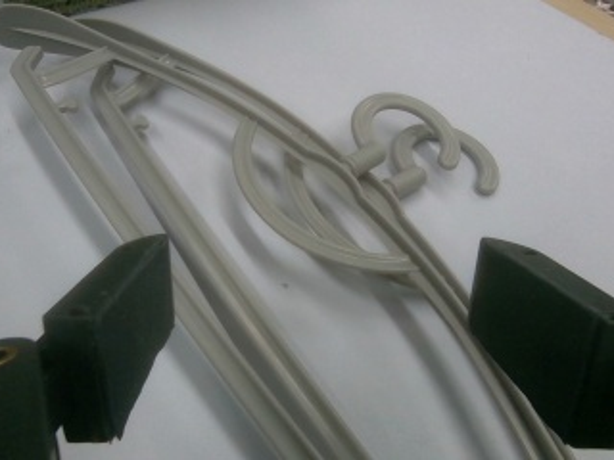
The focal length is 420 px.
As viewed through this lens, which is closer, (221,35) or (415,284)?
(415,284)

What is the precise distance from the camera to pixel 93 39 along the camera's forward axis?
0.826 feet

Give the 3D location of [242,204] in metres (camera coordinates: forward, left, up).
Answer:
(0.221, 0.035, 0.014)

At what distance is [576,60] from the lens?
1.135 ft

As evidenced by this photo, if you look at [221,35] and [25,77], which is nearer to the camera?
[25,77]

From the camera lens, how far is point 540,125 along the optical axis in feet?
0.955

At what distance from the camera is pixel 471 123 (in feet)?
0.930

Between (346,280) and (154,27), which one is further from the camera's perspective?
(154,27)

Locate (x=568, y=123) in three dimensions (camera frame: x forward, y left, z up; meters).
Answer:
(0.296, -0.180, 0.073)

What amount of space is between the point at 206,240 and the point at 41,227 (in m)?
0.082

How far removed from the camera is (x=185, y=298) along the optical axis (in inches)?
7.16

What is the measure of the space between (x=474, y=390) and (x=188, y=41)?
0.284 m

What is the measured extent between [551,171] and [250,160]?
0.187m

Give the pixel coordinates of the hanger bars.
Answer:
(290, 183)

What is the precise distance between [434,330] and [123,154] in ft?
0.616

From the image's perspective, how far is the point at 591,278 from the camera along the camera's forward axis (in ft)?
0.725

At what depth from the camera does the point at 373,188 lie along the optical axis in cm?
23.0

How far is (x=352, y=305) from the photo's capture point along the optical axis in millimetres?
196
